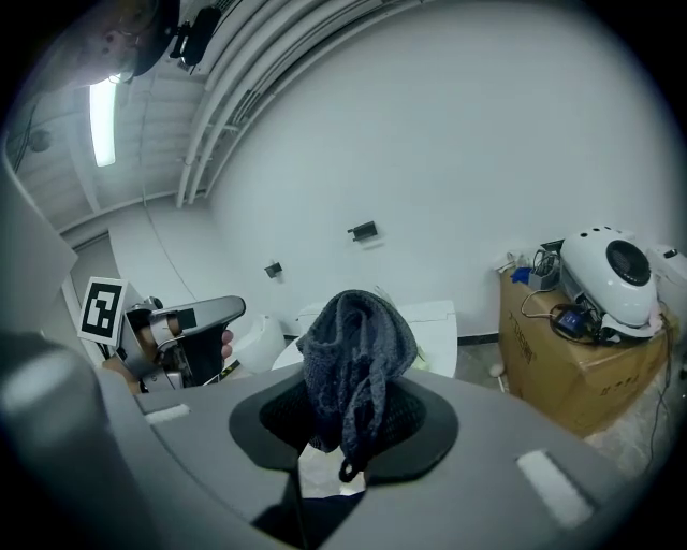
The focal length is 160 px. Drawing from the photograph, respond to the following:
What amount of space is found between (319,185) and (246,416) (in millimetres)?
1384

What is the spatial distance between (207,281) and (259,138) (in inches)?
80.57

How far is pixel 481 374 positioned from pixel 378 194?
1.429 metres

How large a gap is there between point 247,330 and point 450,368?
2.732 metres

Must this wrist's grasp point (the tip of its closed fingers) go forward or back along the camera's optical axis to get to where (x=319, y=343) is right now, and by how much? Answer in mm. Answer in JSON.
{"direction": "back", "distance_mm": 25}

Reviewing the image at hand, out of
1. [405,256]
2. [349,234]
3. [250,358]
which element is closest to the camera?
[405,256]

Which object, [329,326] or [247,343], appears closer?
[329,326]

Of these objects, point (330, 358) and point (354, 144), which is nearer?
point (330, 358)

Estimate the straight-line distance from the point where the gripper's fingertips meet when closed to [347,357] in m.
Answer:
0.030

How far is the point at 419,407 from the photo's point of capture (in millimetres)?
55

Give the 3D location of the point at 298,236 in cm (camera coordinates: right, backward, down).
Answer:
(-42.2, -145.9, -40.1)

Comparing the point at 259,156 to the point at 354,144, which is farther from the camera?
the point at 259,156

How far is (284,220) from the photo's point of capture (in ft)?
4.801

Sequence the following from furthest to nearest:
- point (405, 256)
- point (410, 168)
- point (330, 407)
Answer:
1. point (405, 256)
2. point (410, 168)
3. point (330, 407)

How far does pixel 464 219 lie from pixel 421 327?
0.695 m

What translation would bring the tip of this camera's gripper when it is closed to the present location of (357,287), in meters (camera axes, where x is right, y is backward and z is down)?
(0.127, -1.272, 0.014)

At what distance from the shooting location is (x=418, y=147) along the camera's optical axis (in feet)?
2.509

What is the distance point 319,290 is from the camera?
1.613 m

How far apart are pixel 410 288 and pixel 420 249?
0.301 metres

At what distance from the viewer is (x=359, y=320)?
0.095 meters

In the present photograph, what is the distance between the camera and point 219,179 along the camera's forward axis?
1722 mm

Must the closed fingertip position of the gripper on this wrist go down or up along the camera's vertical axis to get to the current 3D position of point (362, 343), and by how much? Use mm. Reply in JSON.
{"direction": "up", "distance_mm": 18}

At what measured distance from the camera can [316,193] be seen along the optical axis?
3.960ft

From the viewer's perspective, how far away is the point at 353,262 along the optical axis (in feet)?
4.275

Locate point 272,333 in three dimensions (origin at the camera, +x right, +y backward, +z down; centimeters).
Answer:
(-88.2, -184.0, 66.2)

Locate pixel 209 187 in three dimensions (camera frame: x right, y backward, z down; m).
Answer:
(-1.990, -1.801, -1.370)

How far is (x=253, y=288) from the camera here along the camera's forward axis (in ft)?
7.396
